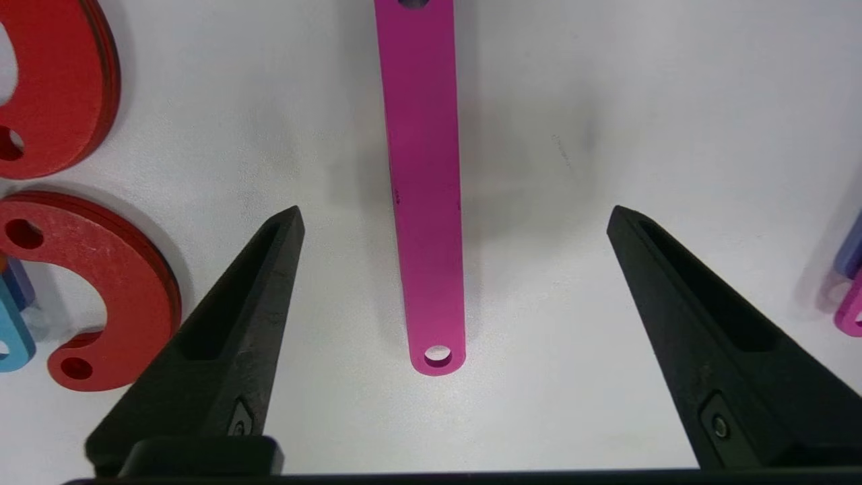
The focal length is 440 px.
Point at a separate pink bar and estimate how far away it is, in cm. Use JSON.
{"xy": [414, 31], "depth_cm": 11.0}
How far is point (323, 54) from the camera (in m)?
0.120
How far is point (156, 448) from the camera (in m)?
0.059
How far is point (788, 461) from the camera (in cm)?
6.3
